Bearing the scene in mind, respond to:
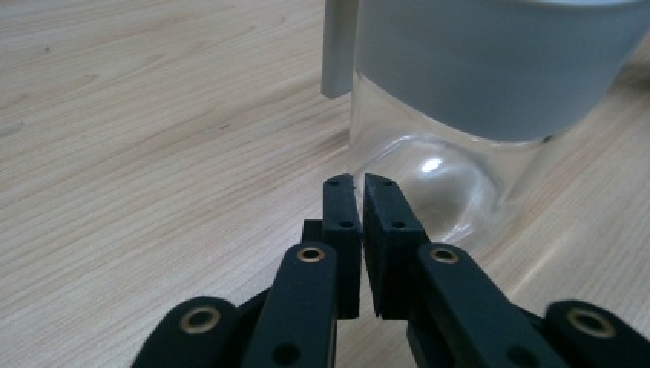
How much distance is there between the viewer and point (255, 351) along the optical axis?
0.05 m

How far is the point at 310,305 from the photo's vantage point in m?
0.06

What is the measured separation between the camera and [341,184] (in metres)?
0.11

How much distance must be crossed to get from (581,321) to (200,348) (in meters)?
0.06

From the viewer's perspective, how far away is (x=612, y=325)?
5.4cm

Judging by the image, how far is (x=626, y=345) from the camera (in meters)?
0.05

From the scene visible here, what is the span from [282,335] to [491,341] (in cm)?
3.1

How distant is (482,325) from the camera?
5.1 centimetres

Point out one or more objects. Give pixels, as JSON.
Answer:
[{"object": "jar", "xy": [428, 177]}]

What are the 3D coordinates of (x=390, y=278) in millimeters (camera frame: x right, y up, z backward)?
(15, -22, -79)

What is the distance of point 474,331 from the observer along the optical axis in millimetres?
50

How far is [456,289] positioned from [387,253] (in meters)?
0.02

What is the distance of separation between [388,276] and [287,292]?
0.03 m

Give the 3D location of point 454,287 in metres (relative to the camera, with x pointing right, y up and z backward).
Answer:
(0.024, -0.019, -0.061)

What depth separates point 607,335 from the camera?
0.05 metres
